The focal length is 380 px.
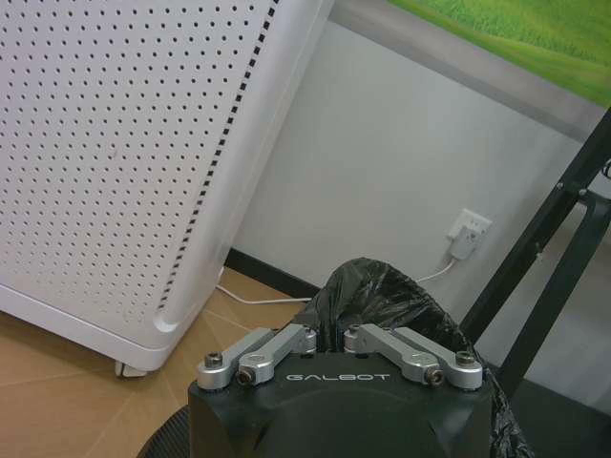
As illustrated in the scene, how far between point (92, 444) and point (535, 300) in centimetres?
106.5

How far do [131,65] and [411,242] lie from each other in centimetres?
79.3

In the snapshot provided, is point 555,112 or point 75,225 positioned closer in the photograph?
point 75,225

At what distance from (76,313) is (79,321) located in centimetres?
1.2

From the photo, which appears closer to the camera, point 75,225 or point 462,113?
point 75,225

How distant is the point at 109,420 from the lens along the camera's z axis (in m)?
0.54

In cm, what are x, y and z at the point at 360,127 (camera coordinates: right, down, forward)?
(13.3, -27.0, 94.5)

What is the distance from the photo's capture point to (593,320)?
3.403ft

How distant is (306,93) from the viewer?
3.059 ft

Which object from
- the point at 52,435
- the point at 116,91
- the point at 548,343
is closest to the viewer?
the point at 116,91

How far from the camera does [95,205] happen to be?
0.49m

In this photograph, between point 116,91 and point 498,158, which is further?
point 498,158

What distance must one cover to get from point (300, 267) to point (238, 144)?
0.64 meters

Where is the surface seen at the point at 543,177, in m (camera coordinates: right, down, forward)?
(0.592, -0.143, 0.937)

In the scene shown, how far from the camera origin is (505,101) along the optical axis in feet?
2.93

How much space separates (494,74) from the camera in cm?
87.9

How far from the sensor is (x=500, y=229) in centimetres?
98.6

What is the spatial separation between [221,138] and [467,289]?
2.779 ft

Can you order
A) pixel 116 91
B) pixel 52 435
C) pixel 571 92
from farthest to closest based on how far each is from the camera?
1. pixel 571 92
2. pixel 52 435
3. pixel 116 91

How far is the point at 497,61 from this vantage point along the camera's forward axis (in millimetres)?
870

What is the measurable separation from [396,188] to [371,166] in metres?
0.09

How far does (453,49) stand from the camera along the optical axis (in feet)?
2.86

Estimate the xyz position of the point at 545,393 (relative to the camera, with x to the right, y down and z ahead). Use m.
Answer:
(0.660, 0.439, 1.037)
